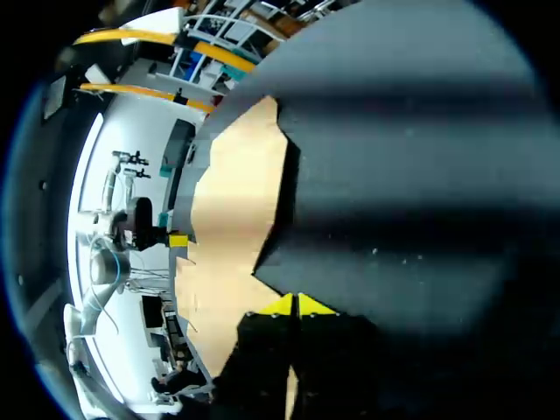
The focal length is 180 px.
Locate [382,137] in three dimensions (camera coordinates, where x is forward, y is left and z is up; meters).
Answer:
(0.082, -0.048, 0.047)

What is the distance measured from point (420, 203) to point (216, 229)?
0.217 meters

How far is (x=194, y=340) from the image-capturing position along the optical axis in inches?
10.77

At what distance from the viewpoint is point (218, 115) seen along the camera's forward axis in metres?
0.375

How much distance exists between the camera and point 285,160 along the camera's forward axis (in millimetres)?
138

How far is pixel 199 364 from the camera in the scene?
11.40 inches

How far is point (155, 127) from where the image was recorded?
2.099 meters

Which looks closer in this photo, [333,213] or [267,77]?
[333,213]

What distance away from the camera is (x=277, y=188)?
13.2 centimetres

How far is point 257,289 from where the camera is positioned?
0.138 meters

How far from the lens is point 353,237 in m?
0.089

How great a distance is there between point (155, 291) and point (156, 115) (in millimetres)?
2803

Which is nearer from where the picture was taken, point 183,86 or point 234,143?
point 234,143

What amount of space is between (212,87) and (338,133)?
11.885 ft

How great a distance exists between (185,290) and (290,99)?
0.372m

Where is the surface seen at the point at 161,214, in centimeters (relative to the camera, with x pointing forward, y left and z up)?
(221.9, 195.6, 15.2)

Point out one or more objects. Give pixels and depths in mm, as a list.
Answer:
- cardboard (236, 219): 179 mm

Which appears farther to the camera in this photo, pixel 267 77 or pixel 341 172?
pixel 267 77
